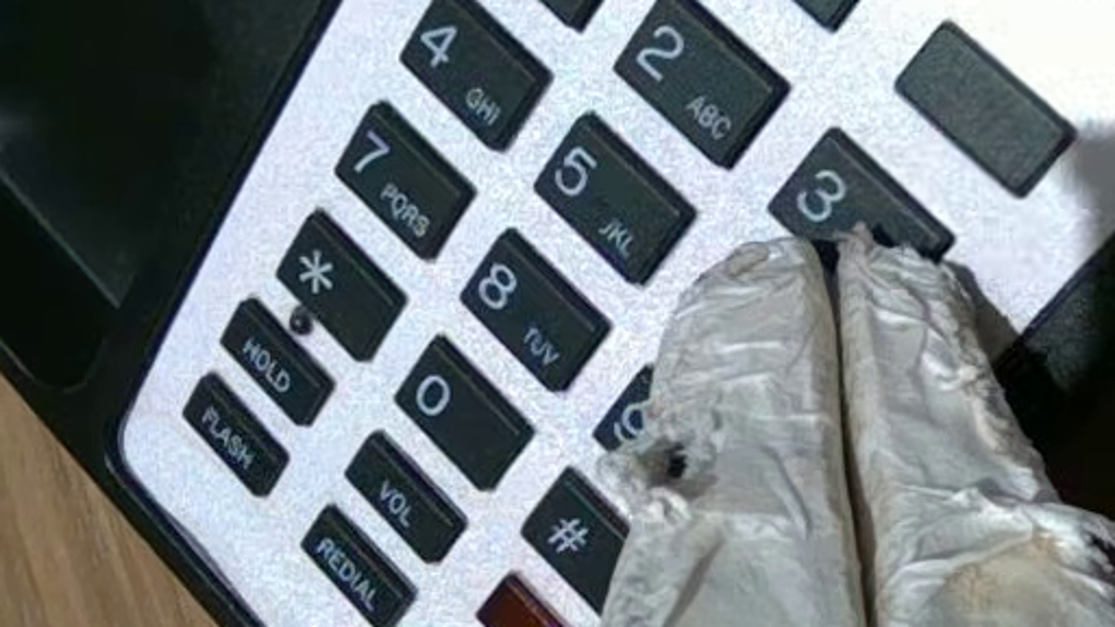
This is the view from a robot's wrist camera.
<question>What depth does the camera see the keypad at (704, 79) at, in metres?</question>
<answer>Estimated at 0.123 m.</answer>
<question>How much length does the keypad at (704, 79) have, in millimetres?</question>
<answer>close to 14 mm</answer>
